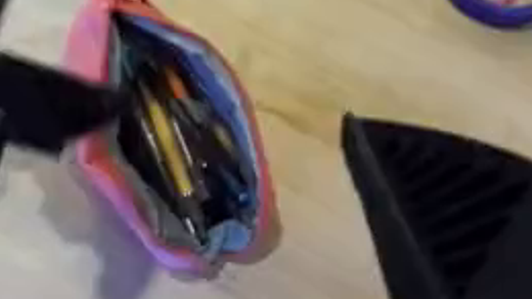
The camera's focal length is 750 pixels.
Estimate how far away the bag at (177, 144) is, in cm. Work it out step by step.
Actual size ≈ 22.1 cm
Edge pixels: (70, 31), (272, 246)
Apparent size = √((272 - 70)² + (246 - 31)²) = 295 px
Distance from the camera = focal length × actual size / apparent size = 750 × 22.1 / 295 = 56.2 cm
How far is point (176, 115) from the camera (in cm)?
54.5
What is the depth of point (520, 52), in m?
0.603
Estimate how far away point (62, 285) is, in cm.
52.5
